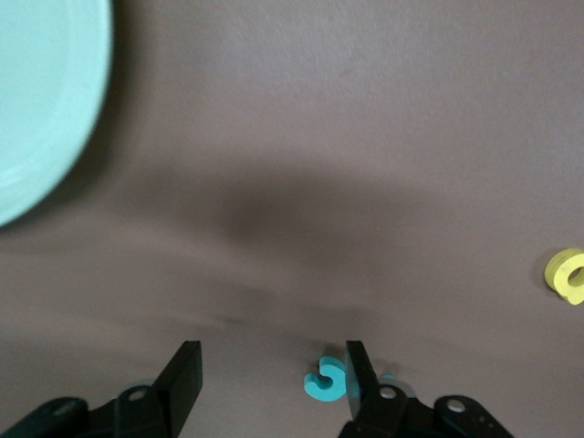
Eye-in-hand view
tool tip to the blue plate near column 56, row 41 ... 17 centimetres
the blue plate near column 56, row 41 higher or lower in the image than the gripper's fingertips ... higher
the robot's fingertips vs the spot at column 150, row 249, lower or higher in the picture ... lower
